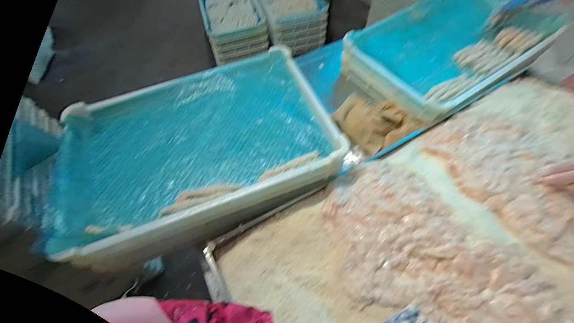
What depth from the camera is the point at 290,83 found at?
691mm

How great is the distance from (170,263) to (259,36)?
5.298 feet

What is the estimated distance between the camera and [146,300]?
0.314 meters

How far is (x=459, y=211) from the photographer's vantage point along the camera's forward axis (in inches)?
19.61

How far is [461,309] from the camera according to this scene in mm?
427

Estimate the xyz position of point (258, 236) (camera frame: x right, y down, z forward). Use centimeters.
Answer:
(-6.3, 16.3, 56.1)

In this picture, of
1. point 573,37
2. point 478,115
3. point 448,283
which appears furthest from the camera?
point 573,37

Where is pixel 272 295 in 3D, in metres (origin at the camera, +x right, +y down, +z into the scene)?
(-0.028, 0.263, 0.504)

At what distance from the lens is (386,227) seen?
0.503 metres

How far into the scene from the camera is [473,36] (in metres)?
0.868

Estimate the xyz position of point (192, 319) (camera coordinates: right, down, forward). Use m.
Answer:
(-0.125, 0.209, 0.341)

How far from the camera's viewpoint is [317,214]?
1.808ft

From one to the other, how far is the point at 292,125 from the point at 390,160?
0.831 feet

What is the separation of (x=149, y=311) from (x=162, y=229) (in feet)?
0.739

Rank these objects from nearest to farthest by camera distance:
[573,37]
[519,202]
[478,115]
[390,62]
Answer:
[519,202] → [478,115] → [390,62] → [573,37]

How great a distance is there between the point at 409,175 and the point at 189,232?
1.651ft

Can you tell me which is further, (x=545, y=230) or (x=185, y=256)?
(x=185, y=256)

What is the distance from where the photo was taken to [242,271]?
0.524 m

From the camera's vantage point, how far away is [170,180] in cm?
57.2

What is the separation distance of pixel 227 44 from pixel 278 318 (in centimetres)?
181.7

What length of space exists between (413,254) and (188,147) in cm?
53.0

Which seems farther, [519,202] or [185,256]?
[185,256]

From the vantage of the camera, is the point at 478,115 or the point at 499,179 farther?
the point at 478,115
